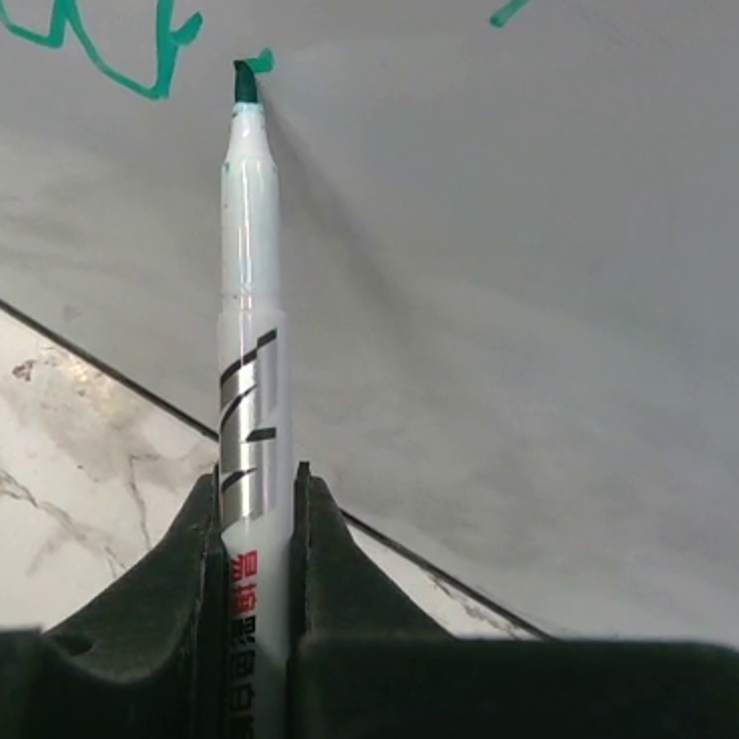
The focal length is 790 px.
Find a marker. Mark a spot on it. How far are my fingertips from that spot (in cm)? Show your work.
Where the fingertips would meet: pixel (270, 496), depth: about 14.9 cm
Marker: pixel (254, 466), depth: about 10.5 cm
Ahead = object depth - fingertip depth = 10.5 - 14.9 = -4.4 cm
Right of the fingertips: about 0.0 cm
Down from the fingertips: about -1.0 cm
Straight-line distance = sqrt(ahead^2 + right^2 + down^2) = sqrt((-4.4)^2 + 0.0^2 + (-1.0)^2) = 4.5 cm
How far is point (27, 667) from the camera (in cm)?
3.3
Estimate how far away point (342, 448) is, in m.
0.262
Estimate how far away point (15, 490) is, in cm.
28.5
